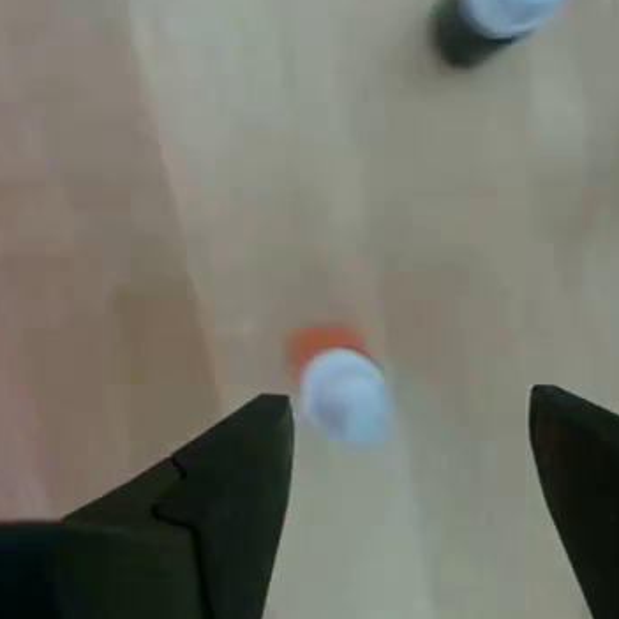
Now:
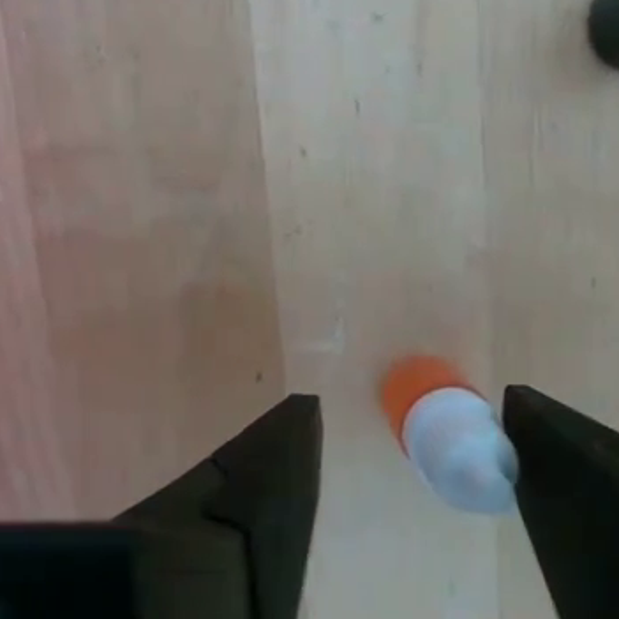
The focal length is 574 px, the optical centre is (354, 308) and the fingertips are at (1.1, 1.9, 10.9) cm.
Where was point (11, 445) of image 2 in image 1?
out of view
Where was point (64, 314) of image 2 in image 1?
[8, 325]
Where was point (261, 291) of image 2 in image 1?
[180, 290]
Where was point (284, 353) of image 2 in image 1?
[207, 340]
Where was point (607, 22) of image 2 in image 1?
[444, 23]
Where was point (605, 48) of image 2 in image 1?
[447, 47]
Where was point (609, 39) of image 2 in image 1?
[448, 40]
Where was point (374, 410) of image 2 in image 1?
[285, 374]
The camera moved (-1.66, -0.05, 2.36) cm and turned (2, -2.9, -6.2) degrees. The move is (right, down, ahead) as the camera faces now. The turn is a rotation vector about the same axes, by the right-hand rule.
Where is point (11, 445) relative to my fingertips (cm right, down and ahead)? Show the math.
In image 1: out of view, so can't triangulate
Depth ≈ 12.2 cm
Right of the camera = (x − centre x) × depth / focal length = (11 − 354) × 12.2 / 574 = -7.3 cm
Down from the camera = (y − centre y) × depth / focal length = (445 − 308) × 12.2 / 574 = 2.9 cm
From the fingertips = (right, down, depth) − fingertips = (-7.3, 2.9, 12.2) − (1.1, 1.9, 10.9) = (-8.4, 1.0, 1.3) cm
Between the fingers? no
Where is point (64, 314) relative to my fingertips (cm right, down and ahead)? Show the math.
In image 1: (8, 325)
Lens distortion: small, but the parallax is too slight for a reliable depth
Depth ≈ 12.0 cm
Right of the camera = (x − centre x) × depth / focal length = (64 − 354) × 12.0 / 574 = -6.1 cm
Down from the camera = (y − centre y) × depth / focal length = (314 − 308) × 12.0 / 574 = 0.1 cm
From the fingertips = (right, down, depth) − fingertips = (-6.1, 0.1, 12.0) − (1.1, 1.9, 10.9) = (-7.2, -1.8, 1.1) cm
Between the fingers? no
